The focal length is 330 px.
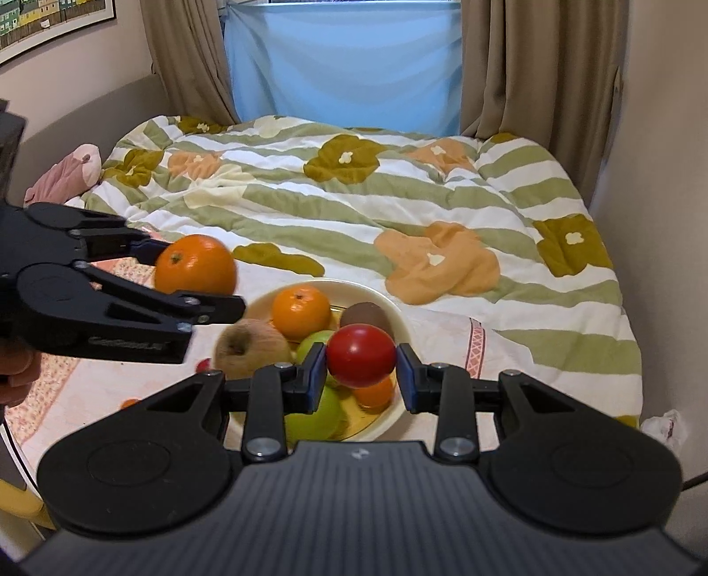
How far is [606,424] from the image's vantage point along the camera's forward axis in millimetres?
54

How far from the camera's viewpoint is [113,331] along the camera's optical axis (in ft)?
0.33

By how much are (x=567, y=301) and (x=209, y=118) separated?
1.73 m

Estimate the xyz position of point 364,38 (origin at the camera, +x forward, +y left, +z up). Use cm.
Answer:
(116.6, -2.6, 102.2)

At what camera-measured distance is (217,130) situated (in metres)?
1.43

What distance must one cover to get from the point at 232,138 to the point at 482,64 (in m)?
1.04

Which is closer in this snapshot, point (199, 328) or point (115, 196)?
point (199, 328)

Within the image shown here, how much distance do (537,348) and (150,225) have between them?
3.539 ft

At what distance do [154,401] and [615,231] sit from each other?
4.244 feet

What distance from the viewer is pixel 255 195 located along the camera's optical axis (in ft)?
2.91

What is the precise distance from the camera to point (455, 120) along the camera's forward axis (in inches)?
52.02

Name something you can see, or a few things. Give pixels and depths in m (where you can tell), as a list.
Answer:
- kiwi (367, 316)
- bowl (390, 310): 0.333 m
- large orange (197, 265): 0.180 m
- mandarin (301, 311): 0.316 m
- brownish apple-like fruit (250, 348): 0.264 m
- smaller orange fruit (376, 393)

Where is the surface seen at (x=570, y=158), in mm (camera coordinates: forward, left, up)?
(1075, -856, 470)

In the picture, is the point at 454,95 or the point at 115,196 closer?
the point at 115,196

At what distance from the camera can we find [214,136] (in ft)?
4.18

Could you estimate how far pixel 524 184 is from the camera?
2.865ft

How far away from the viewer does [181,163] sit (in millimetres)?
1048

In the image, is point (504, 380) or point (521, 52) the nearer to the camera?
point (504, 380)
